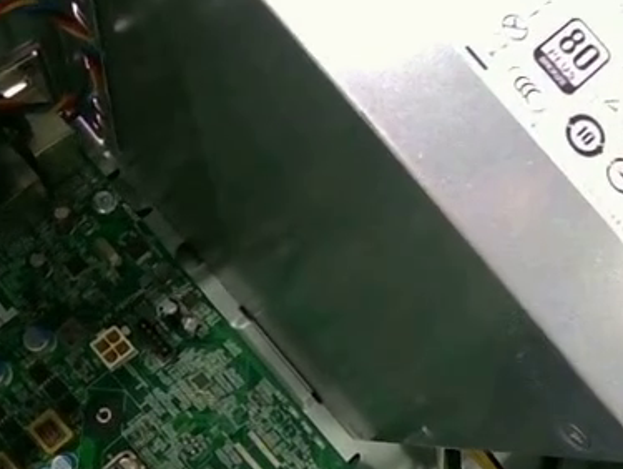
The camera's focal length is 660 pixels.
Relative to the camera, the grey power-supply box near (439, 133) sits at a depth of 0.09 meters.
From the camera's viewpoint, the closer of point (542, 147) and point (90, 466) is point (542, 147).
Point (228, 381) and the grey power-supply box near (439, 133) are 0.14 meters apart.
The camera is separated from point (228, 381) by 0.22 meters.
